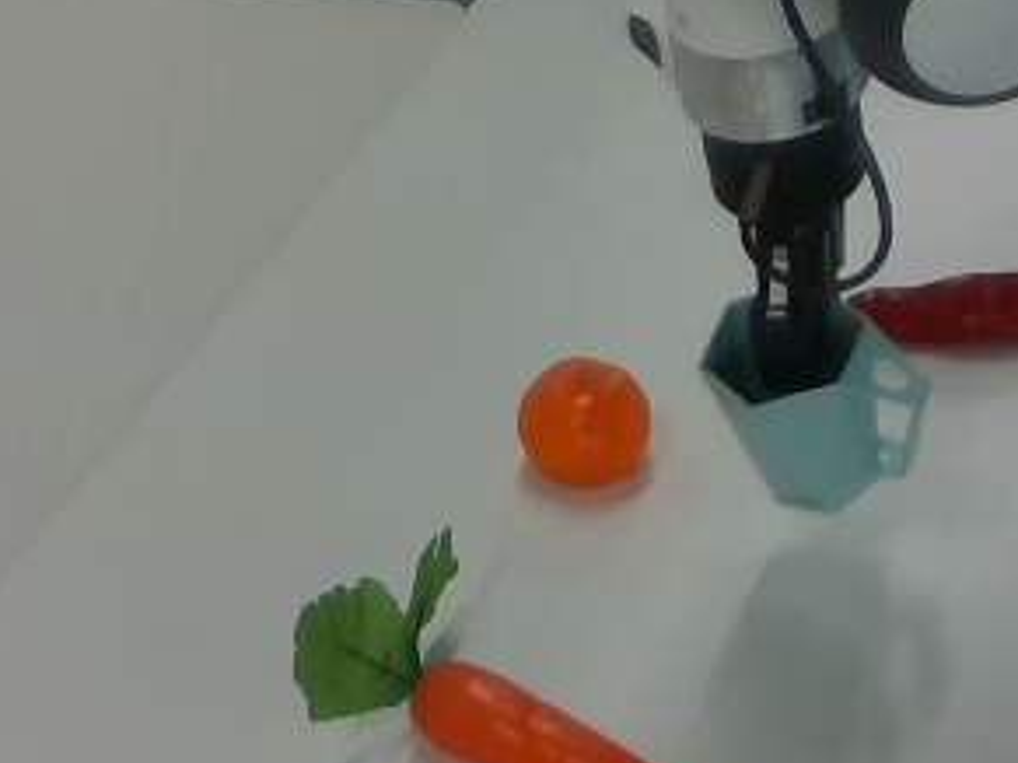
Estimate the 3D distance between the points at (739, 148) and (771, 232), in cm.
4.7
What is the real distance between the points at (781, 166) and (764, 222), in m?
0.03
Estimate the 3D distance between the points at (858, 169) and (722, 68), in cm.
10.2
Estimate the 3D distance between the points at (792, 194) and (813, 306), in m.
0.09
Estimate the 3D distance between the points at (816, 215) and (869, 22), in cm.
17.6
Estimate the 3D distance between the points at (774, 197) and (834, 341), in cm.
13.7
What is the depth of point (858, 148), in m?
0.99
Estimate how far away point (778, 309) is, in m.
1.01
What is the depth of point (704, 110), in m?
0.96
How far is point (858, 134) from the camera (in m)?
0.99
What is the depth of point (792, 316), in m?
1.01
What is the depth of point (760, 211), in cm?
99.5
